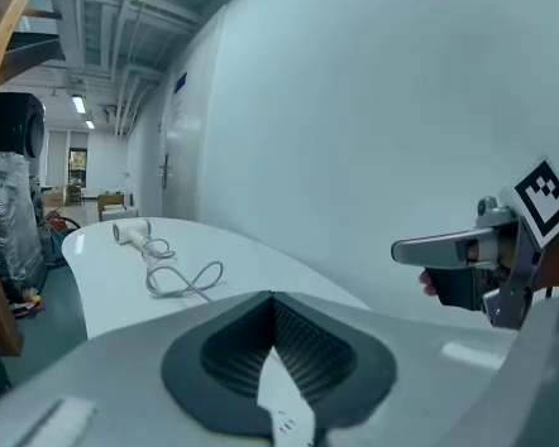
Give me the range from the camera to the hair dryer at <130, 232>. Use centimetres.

50.4

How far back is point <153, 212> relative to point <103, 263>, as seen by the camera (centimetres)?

159.5

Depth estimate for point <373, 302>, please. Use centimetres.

43.8

